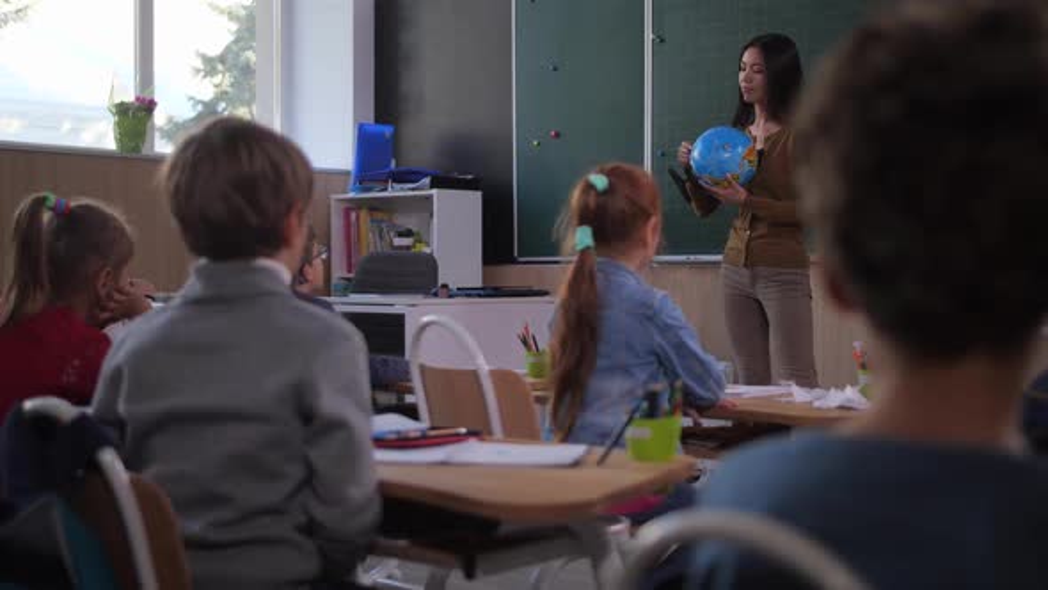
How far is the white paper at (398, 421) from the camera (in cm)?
211.2
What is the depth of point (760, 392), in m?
2.83
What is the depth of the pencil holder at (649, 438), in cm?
183.6
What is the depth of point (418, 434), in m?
1.95
